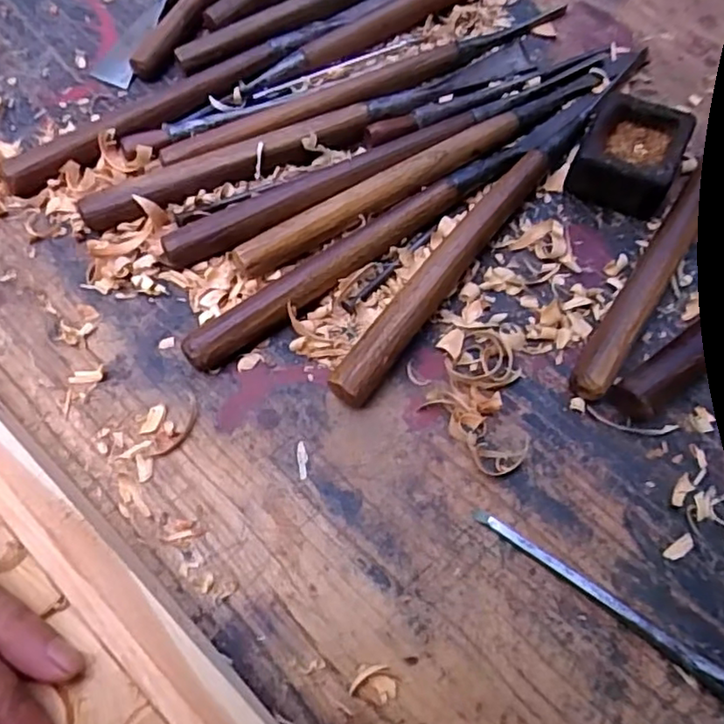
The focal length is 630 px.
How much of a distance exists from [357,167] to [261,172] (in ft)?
0.165

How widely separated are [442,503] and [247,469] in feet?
0.272

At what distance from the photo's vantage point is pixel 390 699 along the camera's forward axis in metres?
0.228

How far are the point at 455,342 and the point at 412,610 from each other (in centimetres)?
11.5

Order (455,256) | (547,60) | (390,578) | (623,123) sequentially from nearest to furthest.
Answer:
(390,578), (455,256), (623,123), (547,60)

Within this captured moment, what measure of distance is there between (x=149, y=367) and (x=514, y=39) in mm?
271

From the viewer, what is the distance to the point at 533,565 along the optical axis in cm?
24.6

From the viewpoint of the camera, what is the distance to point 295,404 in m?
0.278

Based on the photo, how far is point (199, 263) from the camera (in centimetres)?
30.4

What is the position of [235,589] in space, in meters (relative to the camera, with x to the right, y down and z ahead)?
(-0.050, 0.089, 0.246)

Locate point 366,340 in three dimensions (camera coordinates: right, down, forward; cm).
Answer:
(0.2, -0.9, 26.8)

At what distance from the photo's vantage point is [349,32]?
14.14 inches

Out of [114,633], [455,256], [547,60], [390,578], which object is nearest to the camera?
[114,633]

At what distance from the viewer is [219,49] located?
0.352 m

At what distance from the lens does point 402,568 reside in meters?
0.247

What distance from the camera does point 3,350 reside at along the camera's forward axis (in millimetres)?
292

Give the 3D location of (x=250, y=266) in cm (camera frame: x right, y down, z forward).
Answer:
(-5.2, -4.4, 29.1)

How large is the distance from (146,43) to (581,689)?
0.386 meters

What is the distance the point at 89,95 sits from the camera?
1.179 ft

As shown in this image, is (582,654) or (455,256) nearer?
(582,654)

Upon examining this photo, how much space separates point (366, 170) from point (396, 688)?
22.9 centimetres

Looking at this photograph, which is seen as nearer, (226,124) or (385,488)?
(385,488)

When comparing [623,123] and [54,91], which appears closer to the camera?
[623,123]
